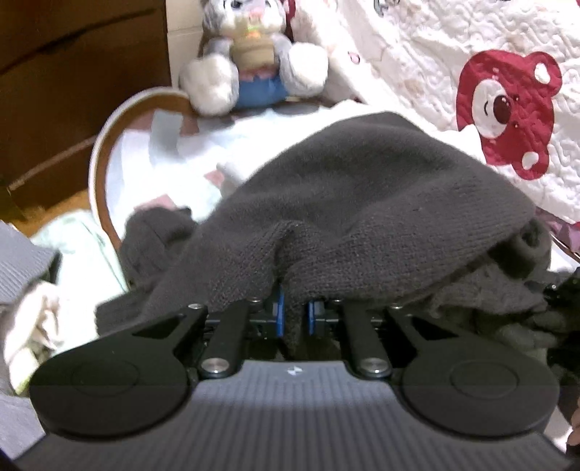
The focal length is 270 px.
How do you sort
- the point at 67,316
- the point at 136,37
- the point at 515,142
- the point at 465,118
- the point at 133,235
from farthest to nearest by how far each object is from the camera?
the point at 465,118, the point at 515,142, the point at 136,37, the point at 133,235, the point at 67,316

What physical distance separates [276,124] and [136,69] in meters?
0.298

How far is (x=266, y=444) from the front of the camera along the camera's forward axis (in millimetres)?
37

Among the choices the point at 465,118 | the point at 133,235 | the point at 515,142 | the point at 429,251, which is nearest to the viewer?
the point at 429,251

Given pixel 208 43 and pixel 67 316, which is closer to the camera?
pixel 67 316

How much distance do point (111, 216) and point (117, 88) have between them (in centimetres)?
20.6

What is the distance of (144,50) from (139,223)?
11.49 inches

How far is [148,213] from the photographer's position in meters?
0.247

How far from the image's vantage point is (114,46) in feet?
0.885

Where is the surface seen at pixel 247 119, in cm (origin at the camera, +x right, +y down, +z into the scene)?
(-9.6, -22.8, 53.9)

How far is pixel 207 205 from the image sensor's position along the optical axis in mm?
339

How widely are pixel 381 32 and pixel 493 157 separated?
342 mm

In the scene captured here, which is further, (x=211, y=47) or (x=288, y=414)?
(x=211, y=47)

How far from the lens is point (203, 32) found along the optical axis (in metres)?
0.481

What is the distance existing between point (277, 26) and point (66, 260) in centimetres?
59.2

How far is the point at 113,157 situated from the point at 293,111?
1.322 feet

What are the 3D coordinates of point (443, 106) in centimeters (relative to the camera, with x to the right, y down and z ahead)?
(29.6, -23.6, 43.7)

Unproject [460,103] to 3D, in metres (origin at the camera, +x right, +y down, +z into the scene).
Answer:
(0.319, -0.235, 0.408)

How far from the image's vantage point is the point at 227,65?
41.5cm

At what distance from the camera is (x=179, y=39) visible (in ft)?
1.636

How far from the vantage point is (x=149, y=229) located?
9.03 inches

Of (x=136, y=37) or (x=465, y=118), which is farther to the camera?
(x=465, y=118)

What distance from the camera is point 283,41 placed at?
1.591ft
